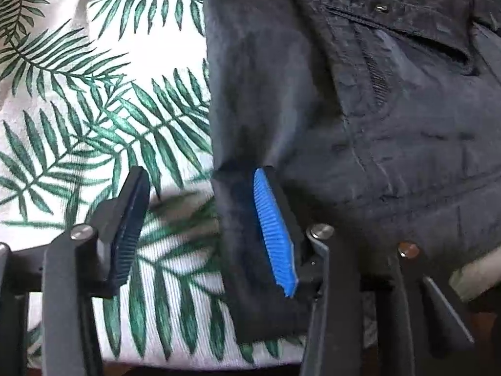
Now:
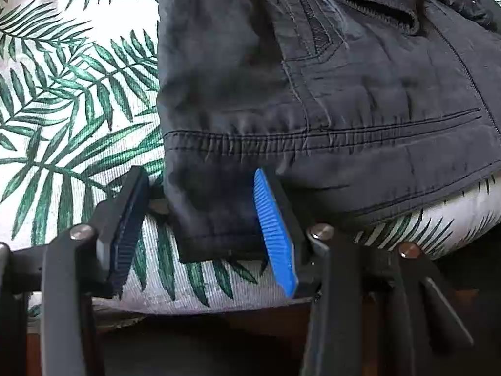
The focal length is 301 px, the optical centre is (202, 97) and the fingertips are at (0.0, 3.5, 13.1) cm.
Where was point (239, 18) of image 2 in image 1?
[293, 60]
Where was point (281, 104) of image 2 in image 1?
[345, 174]
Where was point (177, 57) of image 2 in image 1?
[229, 107]
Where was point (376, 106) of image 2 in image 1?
[436, 167]
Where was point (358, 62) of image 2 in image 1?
[418, 117]
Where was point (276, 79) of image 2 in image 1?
[337, 141]
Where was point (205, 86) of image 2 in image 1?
[262, 146]
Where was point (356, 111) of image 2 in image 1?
[417, 174]
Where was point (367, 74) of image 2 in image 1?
[428, 130]
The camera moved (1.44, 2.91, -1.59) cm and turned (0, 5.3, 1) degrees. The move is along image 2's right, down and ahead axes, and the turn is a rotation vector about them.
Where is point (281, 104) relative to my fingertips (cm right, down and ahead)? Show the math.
In image 1: (345, 174)
Lens distortion: too large to triangulate
Depth ≈ 13.9 cm
Right of the camera ≈ 3.8 cm
Down from the camera ≈ 0.4 cm
Offset = (right, down, depth) - fingertips = (3.8, 0.4, 13.9) - (0.0, 3.5, 13.1) = (3.8, -3.1, 0.8) cm
Would closing now pinch that exact spot? no
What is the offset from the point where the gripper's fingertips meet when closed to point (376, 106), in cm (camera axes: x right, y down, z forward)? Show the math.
In image 1: (436, 167)
Lens distortion: too large to triangulate
Depth ≈ 14.2 cm
Right of the camera ≈ 9.4 cm
Down from the camera ≈ 0.5 cm
Offset = (right, down, depth) - fingertips = (9.4, 0.5, 14.2) - (0.0, 3.5, 13.1) = (9.4, -3.0, 1.1) cm
Would closing now pinch that exact spot? no
